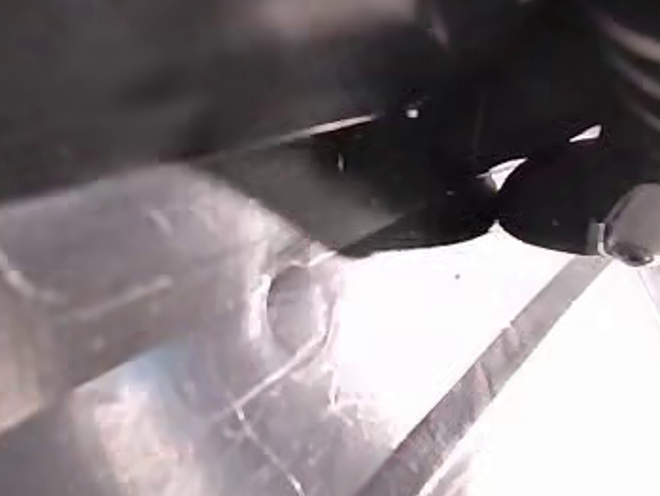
### I'd like the distance from the camera to pixel [76, 31].
64mm

### What's the spatial distance between pixel [413, 284] and pixel [76, 31]?
76mm

### Next, the distance between pixel [473, 42] and pixel [426, 148].
31mm

### Check whether pixel [193, 0] lies at a greater depth than pixel [426, 148].
no

### Of pixel [473, 42] and pixel [413, 284], which has the smaller depth?
pixel [473, 42]

